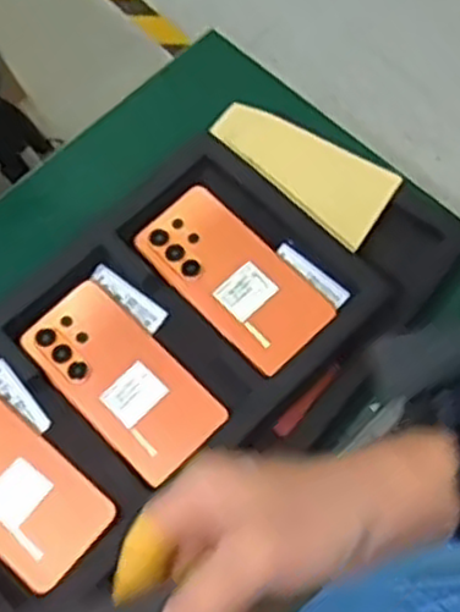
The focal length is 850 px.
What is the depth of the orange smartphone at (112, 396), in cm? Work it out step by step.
Opposite edges: (50, 309), (194, 454)
Physical size parallel to the image plane ≈ 15.8 cm
Apparent size = √((194 - 50)² + (454 - 309)²) = 204 px
Distance from the camera = focal length · physical size / apparent size = 850 · 15.8 / 204 = 65.8 cm
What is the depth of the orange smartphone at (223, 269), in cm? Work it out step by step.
Opposite edges: (164, 210), (305, 346)
Physical size parallel to the image plane ≈ 15.9 cm
Apparent size = √((305 - 164)² + (346 - 210)²) = 196 px
Distance from the camera = focal length · physical size / apparent size = 850 · 15.9 / 196 = 69.0 cm
